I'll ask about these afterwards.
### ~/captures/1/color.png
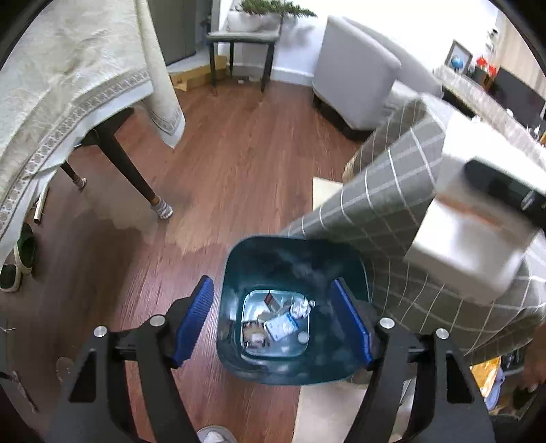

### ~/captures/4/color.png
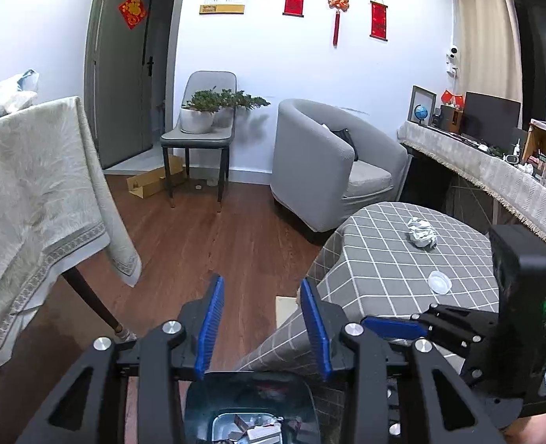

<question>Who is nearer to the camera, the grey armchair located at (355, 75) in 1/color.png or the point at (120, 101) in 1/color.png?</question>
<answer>The point at (120, 101) in 1/color.png</answer>
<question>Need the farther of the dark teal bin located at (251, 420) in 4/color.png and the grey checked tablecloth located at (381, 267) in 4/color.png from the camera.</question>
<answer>The dark teal bin</answer>
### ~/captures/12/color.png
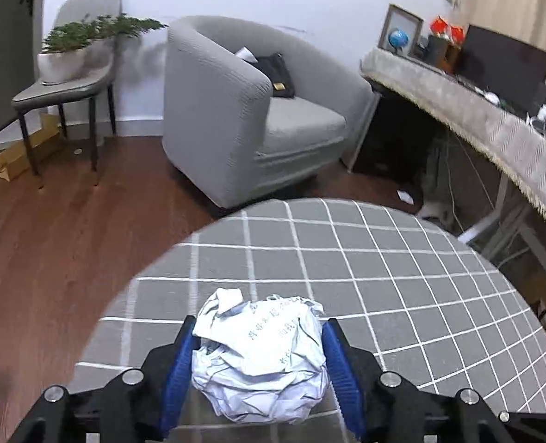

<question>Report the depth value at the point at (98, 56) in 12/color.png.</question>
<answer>91.4 cm</answer>
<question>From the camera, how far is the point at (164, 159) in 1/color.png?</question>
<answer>77.5 cm</answer>
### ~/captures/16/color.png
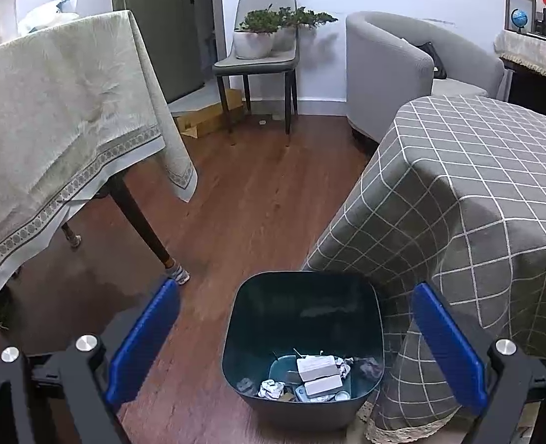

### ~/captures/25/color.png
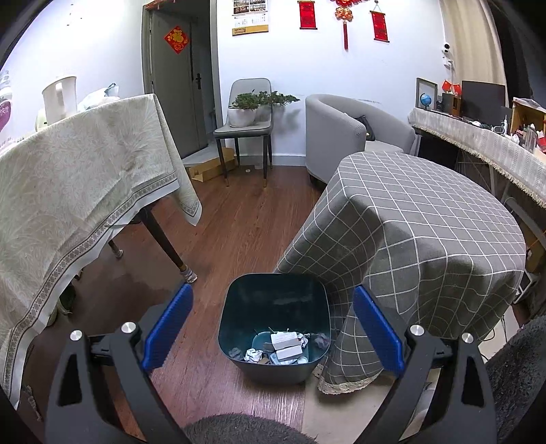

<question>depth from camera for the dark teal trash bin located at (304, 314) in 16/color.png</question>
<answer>57.5 cm</answer>
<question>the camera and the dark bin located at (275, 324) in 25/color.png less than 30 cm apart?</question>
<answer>No</answer>
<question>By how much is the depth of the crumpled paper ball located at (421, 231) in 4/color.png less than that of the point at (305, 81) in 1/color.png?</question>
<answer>97.8 cm</answer>
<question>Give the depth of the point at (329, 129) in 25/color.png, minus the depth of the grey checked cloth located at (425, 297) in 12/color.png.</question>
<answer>85.8 cm</answer>
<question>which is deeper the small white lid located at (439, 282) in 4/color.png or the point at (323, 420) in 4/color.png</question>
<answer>The point at (323, 420) in 4/color.png</answer>
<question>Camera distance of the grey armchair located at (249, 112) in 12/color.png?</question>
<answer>67.1 cm</answer>
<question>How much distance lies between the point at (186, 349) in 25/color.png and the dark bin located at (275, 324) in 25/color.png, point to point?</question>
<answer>31.9 cm</answer>
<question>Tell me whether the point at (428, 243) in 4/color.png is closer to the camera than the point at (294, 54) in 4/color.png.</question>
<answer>Yes</answer>
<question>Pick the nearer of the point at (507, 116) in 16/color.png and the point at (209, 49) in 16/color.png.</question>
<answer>The point at (507, 116) in 16/color.png</answer>
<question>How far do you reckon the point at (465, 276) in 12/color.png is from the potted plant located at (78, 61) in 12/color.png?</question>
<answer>133.2 cm</answer>
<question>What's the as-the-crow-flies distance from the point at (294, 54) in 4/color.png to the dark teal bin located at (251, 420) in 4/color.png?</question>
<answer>188.2 cm</answer>
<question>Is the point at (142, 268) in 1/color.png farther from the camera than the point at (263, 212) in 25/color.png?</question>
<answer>No</answer>
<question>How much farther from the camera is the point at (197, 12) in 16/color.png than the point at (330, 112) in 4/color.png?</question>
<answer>80.3 cm</answer>
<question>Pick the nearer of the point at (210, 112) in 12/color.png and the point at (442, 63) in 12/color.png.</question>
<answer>The point at (210, 112) in 12/color.png</answer>
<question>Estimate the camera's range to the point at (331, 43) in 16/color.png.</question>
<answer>154.2 cm</answer>
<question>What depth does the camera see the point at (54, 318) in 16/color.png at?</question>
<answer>75.4 cm</answer>
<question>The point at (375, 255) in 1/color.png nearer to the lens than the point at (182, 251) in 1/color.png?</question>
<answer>Yes</answer>
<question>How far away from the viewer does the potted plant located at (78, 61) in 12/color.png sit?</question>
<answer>80.5 cm</answer>
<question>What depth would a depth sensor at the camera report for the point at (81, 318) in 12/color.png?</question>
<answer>60.9 cm</answer>
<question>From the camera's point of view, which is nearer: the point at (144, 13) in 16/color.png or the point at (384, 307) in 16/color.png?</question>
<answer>The point at (384, 307) in 16/color.png</answer>
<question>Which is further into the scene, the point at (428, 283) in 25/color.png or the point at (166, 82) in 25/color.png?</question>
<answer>The point at (166, 82) in 25/color.png</answer>
